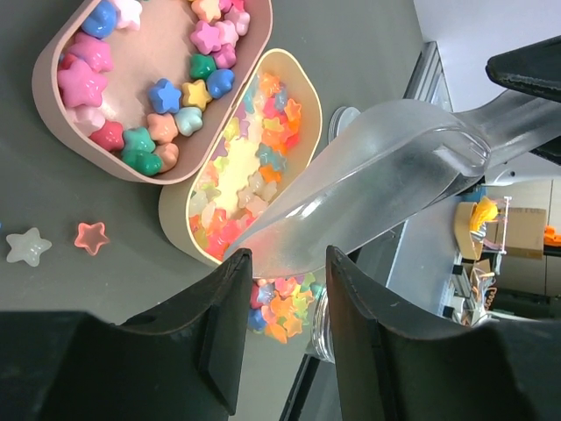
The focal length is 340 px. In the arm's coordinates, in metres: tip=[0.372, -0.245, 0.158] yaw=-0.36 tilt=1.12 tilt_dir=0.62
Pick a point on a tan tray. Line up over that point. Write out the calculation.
Tan tray: at (277, 61)
Going straight down, the gripper lands at: (275, 253)
Gap right in the image ≈ 0.111 m
Gap up in the image ≈ 0.146 m
Image right, in the arm's axes = (cos(yaw), sin(yaw)) = (cos(-0.36), sin(-0.36)) = (0.936, -0.352)
Image up, in the arm's axes = (-sin(yaw), cos(yaw)) = (0.352, 0.936)
Move = gap right × image right + gap up × image up = 0.111 × (0.936, -0.352) + 0.146 × (0.352, 0.936) = (0.155, 0.098) m
Goal = tip + move = (0.372, -0.245) + (0.155, 0.098) = (0.527, -0.147) m
Length of the move = √(0.155² + 0.098²) = 0.183 m
Lined up to begin with (within 0.02 m)? 0.183 ≥ 0.02, so no
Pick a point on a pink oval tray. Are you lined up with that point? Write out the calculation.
Pink oval tray: at (149, 54)
Going straight down, the gripper lands at: (275, 253)
Gap right in the image ≈ 0.005 m (as if seen from straight overhead; perspective puts the point's pixel left of the landing spot)
Gap up in the image ≈ 0.127 m
Image right, in the arm's axes = (cos(yaw), sin(yaw)) = (cos(-0.36), sin(-0.36)) = (0.936, -0.352)
Image up, in the arm's axes = (-sin(yaw), cos(yaw)) = (0.352, 0.936)
Move = gap right × image right + gap up × image up = 0.005 × (0.936, -0.352) + 0.127 × (0.352, 0.936) = (0.049, 0.117) m
Goal = tip + move = (0.372, -0.245) + (0.049, 0.117) = (0.421, -0.128) m
Length of the move = √(0.049² + 0.117²) = 0.127 m
Lined up (within 0.02 m)? 0.127 ≥ 0.02, so no
